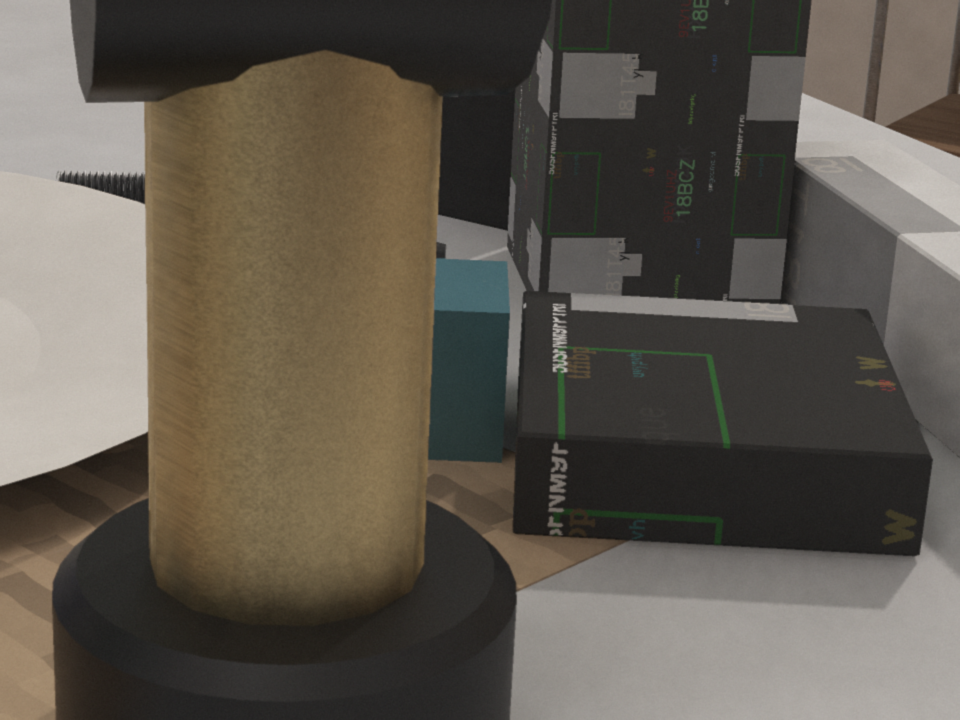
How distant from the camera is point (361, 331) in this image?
30.8cm

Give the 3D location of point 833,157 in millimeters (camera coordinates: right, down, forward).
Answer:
(99, -57, 576)

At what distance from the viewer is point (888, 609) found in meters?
0.413

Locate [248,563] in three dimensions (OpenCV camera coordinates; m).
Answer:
(-0.036, 0.032, 0.318)

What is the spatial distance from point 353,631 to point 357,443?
0.100 feet

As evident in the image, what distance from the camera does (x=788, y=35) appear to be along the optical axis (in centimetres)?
54.5

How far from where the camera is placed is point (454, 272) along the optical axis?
1.581 feet

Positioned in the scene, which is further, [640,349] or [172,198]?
[640,349]

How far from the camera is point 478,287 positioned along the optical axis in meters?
0.473

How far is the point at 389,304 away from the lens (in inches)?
12.21

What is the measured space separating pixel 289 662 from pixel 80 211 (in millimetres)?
299

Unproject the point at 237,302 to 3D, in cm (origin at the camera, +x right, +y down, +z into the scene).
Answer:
(-3.6, -0.9, 30.4)

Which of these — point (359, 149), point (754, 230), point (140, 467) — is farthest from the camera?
point (754, 230)

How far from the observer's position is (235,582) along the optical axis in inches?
12.62

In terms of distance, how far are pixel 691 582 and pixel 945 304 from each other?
112 mm

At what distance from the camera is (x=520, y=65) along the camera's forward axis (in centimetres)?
30.1

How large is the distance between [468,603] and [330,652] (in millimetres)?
28

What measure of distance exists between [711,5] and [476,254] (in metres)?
0.115

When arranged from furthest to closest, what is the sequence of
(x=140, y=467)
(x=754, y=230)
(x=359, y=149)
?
(x=754, y=230)
(x=140, y=467)
(x=359, y=149)

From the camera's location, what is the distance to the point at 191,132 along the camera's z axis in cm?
29.7

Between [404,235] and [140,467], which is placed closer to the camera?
[404,235]

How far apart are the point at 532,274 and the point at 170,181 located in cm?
27.5
